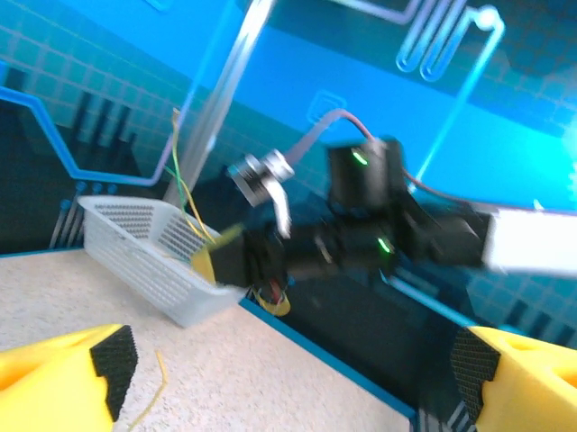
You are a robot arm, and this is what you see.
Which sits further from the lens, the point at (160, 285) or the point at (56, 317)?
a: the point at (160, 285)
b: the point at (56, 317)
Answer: a
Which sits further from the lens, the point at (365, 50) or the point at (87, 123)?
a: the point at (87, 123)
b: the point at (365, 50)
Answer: b
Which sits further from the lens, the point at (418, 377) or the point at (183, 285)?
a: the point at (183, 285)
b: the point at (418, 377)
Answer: b
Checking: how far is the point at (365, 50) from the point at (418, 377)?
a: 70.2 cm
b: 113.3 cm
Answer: a
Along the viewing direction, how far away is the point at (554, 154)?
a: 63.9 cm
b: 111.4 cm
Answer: a
